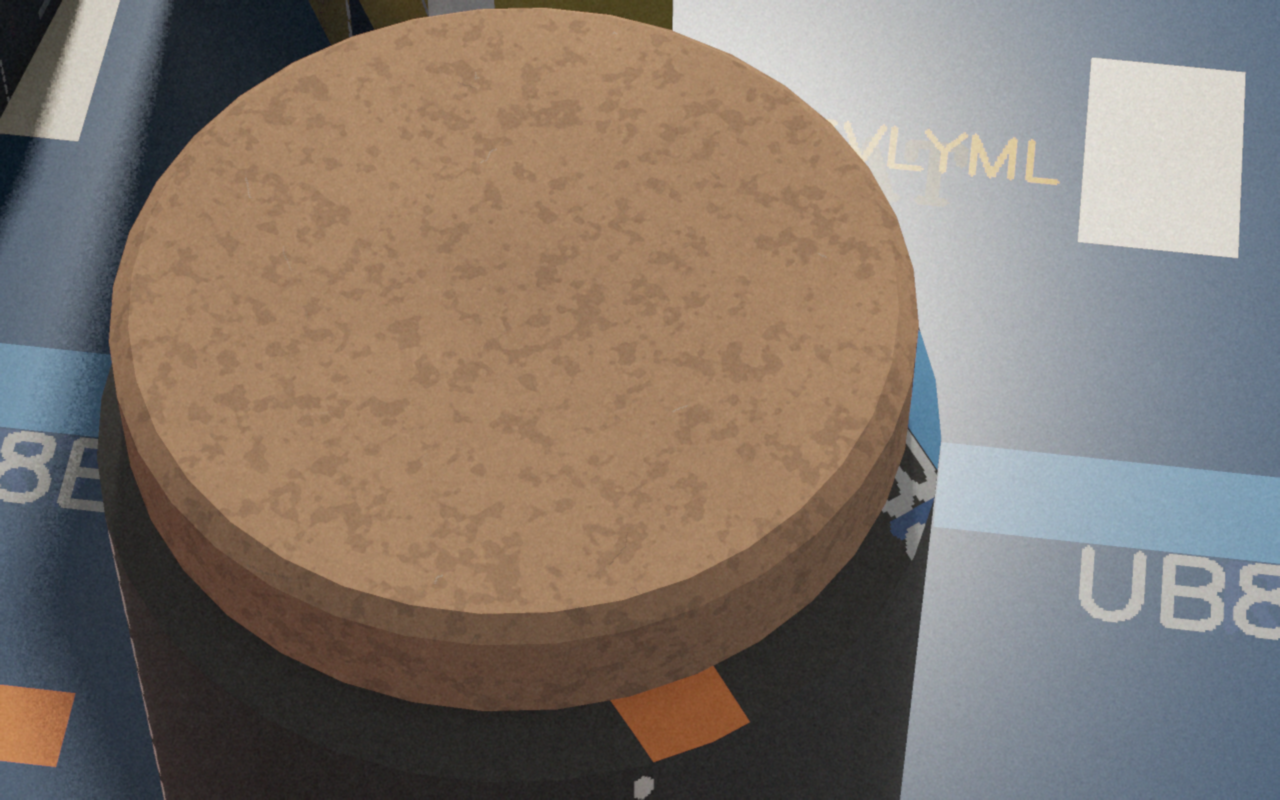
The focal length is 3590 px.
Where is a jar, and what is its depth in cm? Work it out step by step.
Location: (521, 430)
Edge pixels: (101, 404), (937, 404)
Size in the image = 937 - 101 = 836 px
Real size ≈ 8.2 cm
Depth = focal length * real size / size in the image = 3590 * 8.2 / 836 = 35.2 cm
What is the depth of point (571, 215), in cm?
34.3
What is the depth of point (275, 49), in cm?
56.1
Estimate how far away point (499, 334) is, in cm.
33.5
